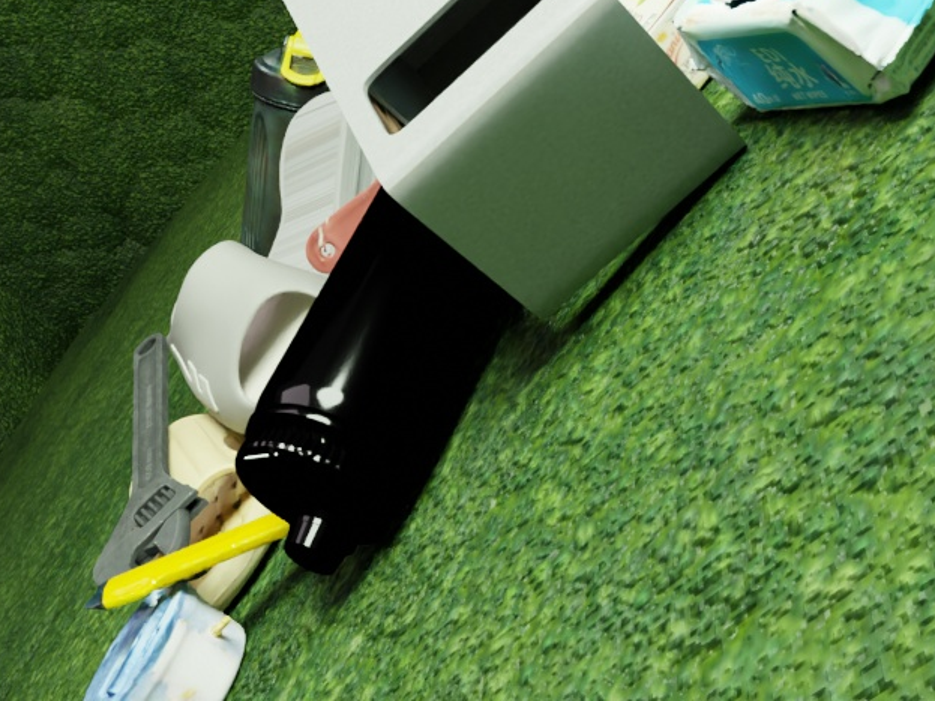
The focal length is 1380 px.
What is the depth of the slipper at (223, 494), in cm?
88.7
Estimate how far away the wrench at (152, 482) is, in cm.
84.6
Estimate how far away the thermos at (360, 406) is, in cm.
67.5
